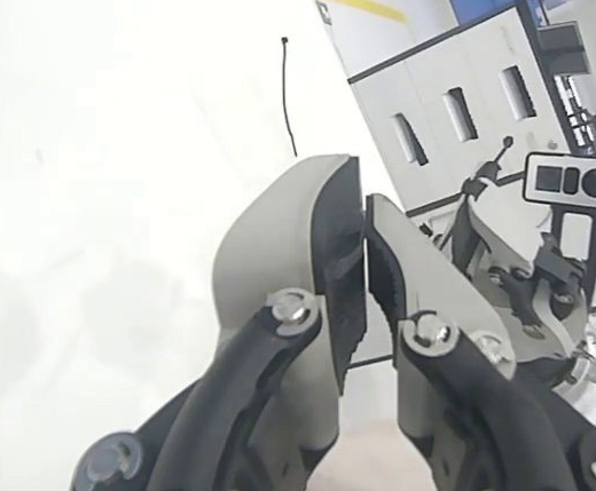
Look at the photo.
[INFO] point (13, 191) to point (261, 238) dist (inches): 7
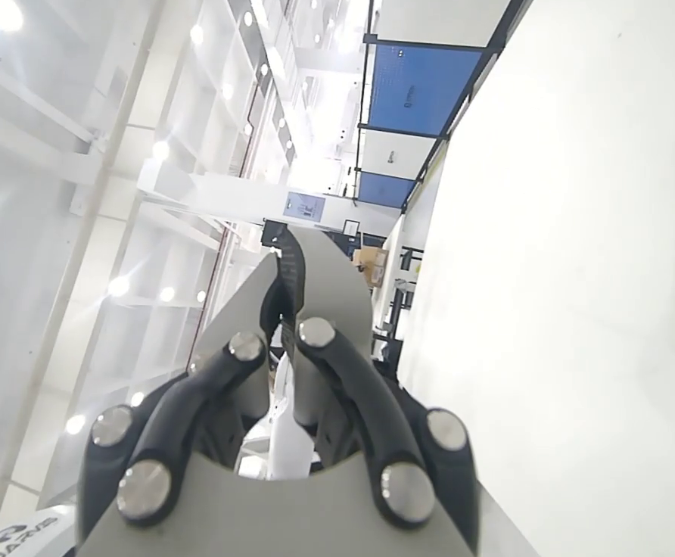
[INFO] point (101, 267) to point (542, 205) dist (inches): 150
